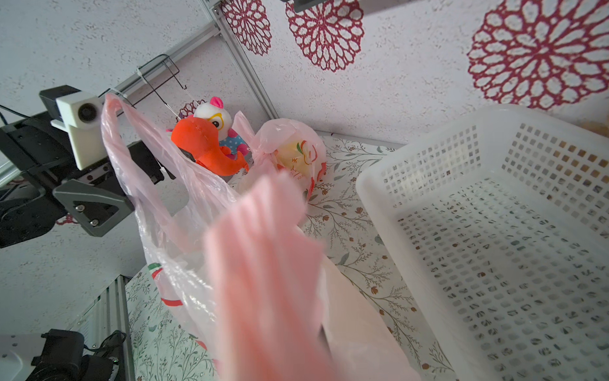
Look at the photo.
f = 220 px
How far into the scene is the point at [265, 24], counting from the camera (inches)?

around 23.1 inches

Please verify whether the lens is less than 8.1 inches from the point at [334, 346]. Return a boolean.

true

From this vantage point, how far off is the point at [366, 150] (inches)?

around 22.7 inches

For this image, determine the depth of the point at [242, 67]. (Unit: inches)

around 30.2 inches

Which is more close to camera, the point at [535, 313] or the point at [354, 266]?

the point at [535, 313]

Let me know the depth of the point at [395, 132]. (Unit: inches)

around 22.0 inches

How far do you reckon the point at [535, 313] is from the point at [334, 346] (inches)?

around 12.5 inches

